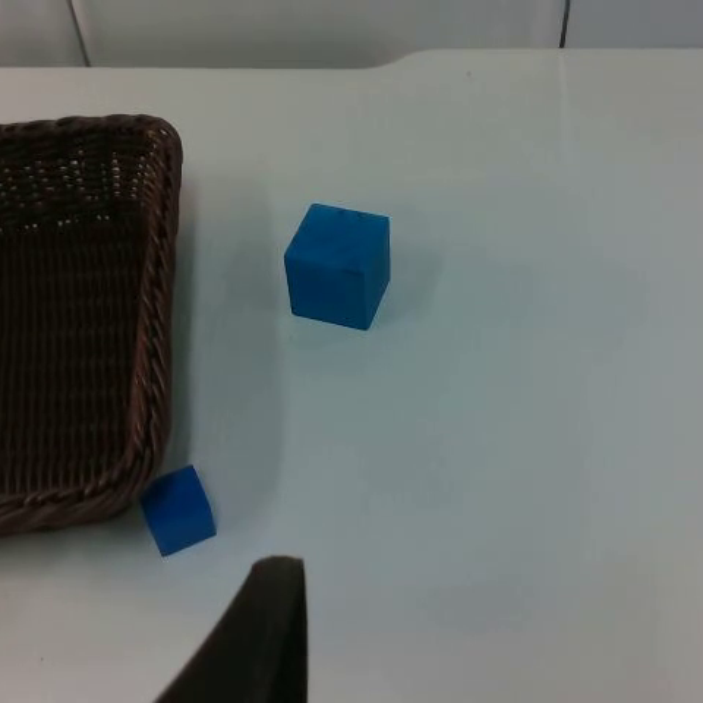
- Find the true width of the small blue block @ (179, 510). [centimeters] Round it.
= 3
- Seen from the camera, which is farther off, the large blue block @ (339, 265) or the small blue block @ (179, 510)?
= large blue block
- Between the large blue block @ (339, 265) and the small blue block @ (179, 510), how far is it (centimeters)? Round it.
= 16
